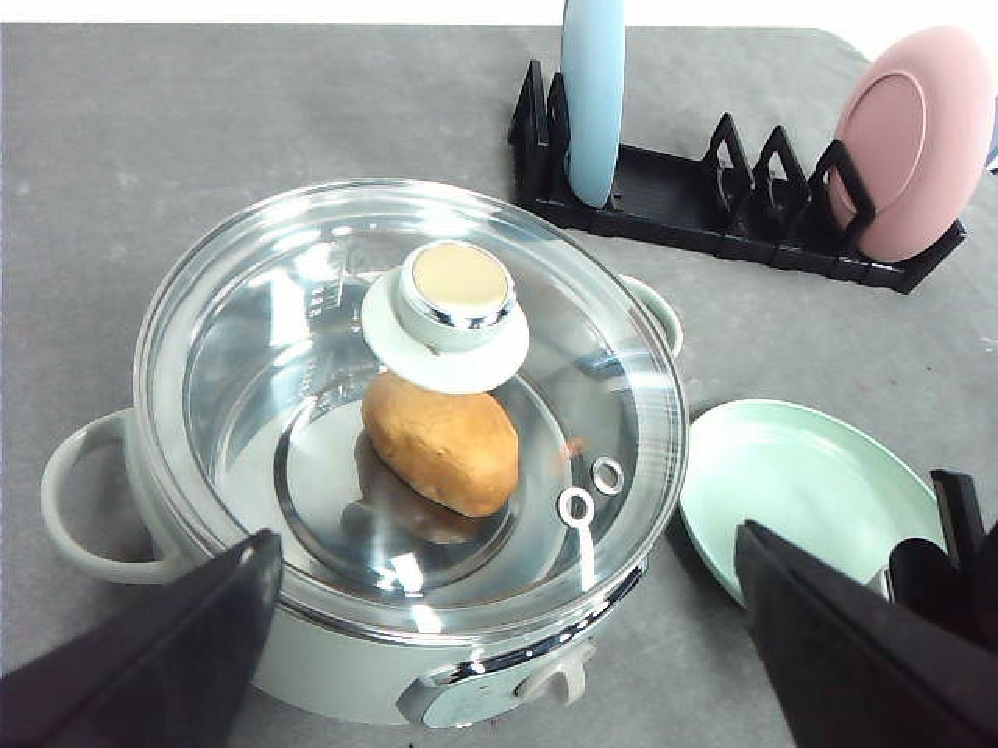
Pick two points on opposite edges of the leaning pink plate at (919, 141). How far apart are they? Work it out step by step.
Actual size: about 18.5 cm
Edges: (914, 33), (914, 256)
Size in pixels = 256 - 33 = 223 px
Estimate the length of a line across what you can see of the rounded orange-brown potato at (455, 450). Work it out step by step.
Actual size: about 8.2 cm
Edges: (365, 431), (518, 464)
Size in pixels = sqrt((518 - 365)^2 + (464 - 431)^2) = 157 px
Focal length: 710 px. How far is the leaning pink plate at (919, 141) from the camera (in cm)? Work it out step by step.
Depth = focal length * actual size / size in pixels = 710 * 18.5 / 223 = 58.9 cm
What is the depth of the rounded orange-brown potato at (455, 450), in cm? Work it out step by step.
Depth = focal length * actual size / size in pixels = 710 * 8.2 / 157 = 37.1 cm
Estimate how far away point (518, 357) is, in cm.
30.0
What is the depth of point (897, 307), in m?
0.69
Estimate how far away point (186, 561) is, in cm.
26.0
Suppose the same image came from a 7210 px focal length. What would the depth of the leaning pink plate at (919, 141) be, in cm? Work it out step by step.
Depth = focal length * actual size / size in pixels = 7210 * 18.5 / 223 = 598.1 cm
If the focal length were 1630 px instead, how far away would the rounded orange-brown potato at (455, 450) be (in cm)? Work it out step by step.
Depth = focal length * actual size / size in pixels = 1630 * 8.2 / 157 = 85.1 cm
